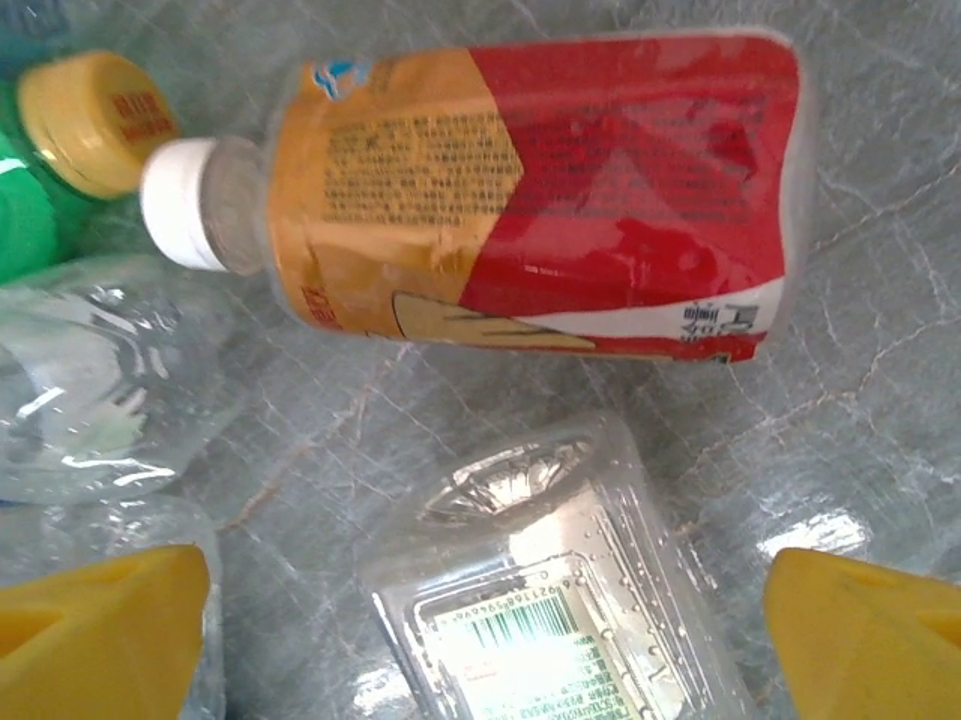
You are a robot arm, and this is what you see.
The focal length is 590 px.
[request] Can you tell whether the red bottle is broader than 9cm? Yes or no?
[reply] No
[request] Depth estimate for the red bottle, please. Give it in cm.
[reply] 9.1
